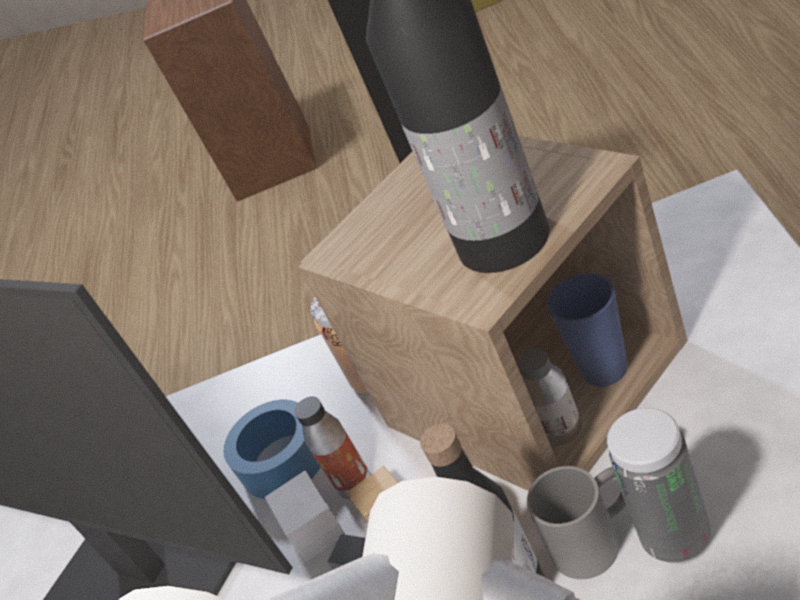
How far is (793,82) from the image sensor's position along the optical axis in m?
2.618

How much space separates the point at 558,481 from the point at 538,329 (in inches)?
10.73

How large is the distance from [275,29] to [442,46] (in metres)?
3.338

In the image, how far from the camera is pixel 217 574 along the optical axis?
112.7 cm

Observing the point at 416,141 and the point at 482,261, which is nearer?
the point at 416,141

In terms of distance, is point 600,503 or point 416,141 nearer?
point 416,141

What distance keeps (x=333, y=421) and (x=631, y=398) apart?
1.018 ft

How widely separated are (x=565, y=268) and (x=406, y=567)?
2.196 ft

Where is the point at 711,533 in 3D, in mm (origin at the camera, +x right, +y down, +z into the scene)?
(285, 213, 964)

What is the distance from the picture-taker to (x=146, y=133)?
12.246 ft

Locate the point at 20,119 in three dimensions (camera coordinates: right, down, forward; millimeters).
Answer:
(-1527, -726, 4247)

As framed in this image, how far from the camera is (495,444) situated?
104.4 centimetres

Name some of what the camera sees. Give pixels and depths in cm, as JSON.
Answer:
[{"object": "mug", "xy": [583, 536], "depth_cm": 93.5}, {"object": "cup", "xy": [593, 332], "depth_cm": 105.6}]

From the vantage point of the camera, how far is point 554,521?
100.7 centimetres

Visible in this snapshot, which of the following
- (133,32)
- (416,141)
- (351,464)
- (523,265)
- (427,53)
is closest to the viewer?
(427,53)

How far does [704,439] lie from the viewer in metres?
1.042

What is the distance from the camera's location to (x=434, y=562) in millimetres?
552

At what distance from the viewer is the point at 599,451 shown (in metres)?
1.067
